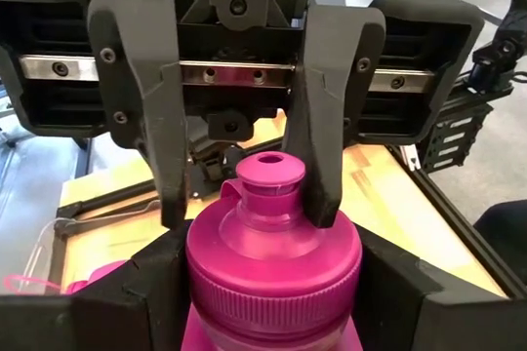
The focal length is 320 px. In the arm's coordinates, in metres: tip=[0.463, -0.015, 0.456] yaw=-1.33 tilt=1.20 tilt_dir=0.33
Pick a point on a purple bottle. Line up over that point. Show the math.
Purple bottle: pixel (275, 266)
Where the gripper would land: (258, 233)
Gap right in the picture ≈ 0.004 m
Gap up in the picture ≈ -0.020 m
Picture right, in the arm's axes = (cos(yaw), sin(yaw)) = (cos(-1.33), sin(-1.33)) = (0.238, -0.971)
Picture up, in the arm's axes = (-sin(yaw), cos(yaw)) = (0.971, 0.238)
Move = gap right · picture right + gap up · picture up = 0.004 · (0.238, -0.971) + (-0.020) · (0.971, 0.238) = (-0.018, -0.009) m
New position = tip + move = (0.463, -0.015) + (-0.018, -0.009) = (0.445, -0.024) m
Distance to move = √((-0.018)² + (-0.009)²) = 0.02012 m
Lined up already (within 0.02 m)? 0.02012 ≥ 0.02, so no
